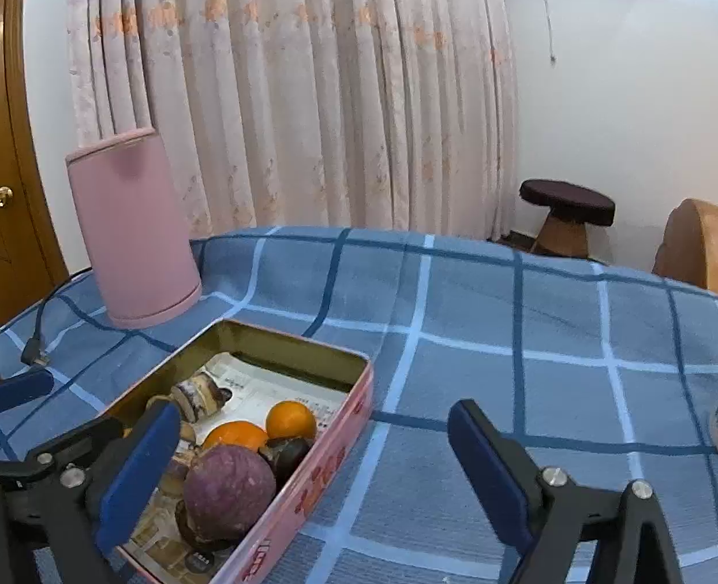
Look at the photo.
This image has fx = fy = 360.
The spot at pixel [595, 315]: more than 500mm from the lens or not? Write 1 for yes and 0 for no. 0
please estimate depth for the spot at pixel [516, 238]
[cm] 243.7cm.
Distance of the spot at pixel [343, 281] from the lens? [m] 0.398m.
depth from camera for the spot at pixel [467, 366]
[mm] 302mm.
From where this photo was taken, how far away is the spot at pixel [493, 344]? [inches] 12.8in.
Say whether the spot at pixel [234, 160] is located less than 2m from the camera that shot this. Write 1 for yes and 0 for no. 1
